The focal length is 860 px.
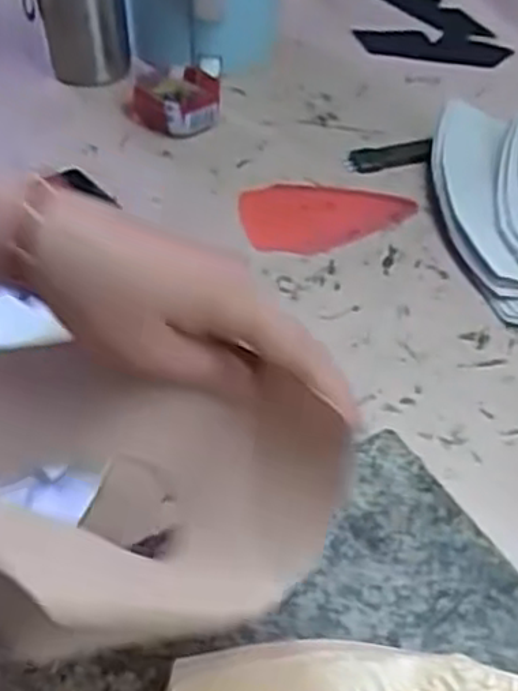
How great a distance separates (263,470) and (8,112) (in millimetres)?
640

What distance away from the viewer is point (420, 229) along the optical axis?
70.6 centimetres

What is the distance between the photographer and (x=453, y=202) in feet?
2.264

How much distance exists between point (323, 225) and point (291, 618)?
0.380 meters

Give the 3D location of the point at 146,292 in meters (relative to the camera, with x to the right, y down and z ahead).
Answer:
(-0.045, -0.020, 0.357)

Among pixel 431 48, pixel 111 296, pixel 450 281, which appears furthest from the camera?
pixel 431 48

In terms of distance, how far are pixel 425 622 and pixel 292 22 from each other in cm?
81.3

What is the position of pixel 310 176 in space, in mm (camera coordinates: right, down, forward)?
(46, -145, 770)

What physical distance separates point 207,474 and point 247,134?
1.686 ft

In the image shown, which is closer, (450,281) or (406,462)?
(406,462)

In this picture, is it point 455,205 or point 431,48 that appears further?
point 431,48

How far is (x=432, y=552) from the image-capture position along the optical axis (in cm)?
45.0

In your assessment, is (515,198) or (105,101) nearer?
(515,198)

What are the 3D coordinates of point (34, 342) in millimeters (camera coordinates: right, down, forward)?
(-99, 0, 395)

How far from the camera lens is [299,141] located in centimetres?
81.9

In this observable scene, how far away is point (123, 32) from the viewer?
0.979 m

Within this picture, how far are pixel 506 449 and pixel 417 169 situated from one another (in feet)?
1.074

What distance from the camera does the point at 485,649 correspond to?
40.7 cm

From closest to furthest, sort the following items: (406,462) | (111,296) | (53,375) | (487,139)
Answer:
(111,296) → (53,375) → (406,462) → (487,139)

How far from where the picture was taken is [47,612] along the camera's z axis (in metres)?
0.303

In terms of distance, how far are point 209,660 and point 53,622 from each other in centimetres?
11.2

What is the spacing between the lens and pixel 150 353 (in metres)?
0.369

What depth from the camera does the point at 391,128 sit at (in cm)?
82.1
